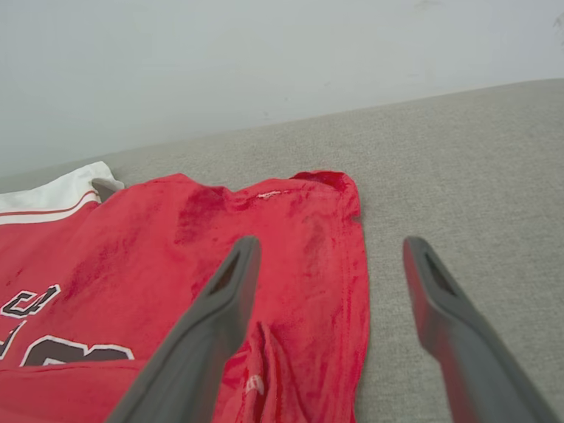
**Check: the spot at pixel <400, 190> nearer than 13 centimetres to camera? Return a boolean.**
False

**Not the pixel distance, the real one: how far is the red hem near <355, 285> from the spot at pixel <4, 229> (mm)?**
344 millimetres.

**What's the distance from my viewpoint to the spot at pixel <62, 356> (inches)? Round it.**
9 inches.

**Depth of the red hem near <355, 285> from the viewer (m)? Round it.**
0.22 metres.

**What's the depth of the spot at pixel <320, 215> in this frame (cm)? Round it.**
27 centimetres.

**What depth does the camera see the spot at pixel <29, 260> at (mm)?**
324 millimetres.

